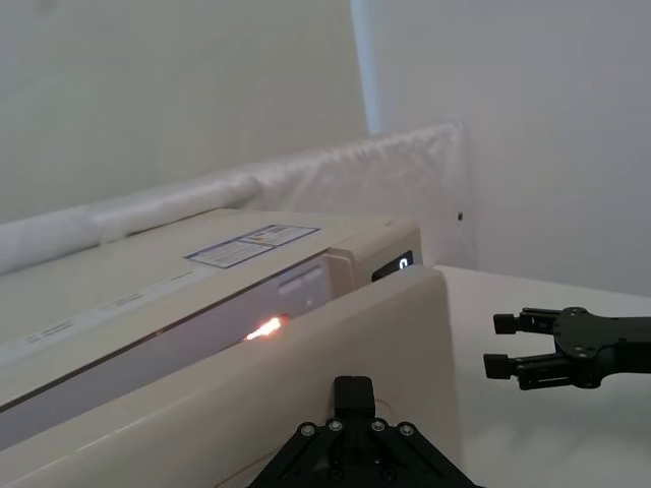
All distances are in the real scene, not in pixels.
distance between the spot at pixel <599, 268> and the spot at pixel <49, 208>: 96.4 centimetres.
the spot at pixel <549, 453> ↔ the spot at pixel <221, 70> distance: 66.0 centimetres.
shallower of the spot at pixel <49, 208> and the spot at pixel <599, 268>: The spot at pixel <49, 208>.
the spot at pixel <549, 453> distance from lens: 37.6 centimetres.
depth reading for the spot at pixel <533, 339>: 55.1 centimetres.
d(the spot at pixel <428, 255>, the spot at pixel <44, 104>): 69.4 centimetres.
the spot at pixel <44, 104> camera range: 46.9 centimetres.
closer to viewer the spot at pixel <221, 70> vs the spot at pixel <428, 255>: The spot at pixel <221, 70>.
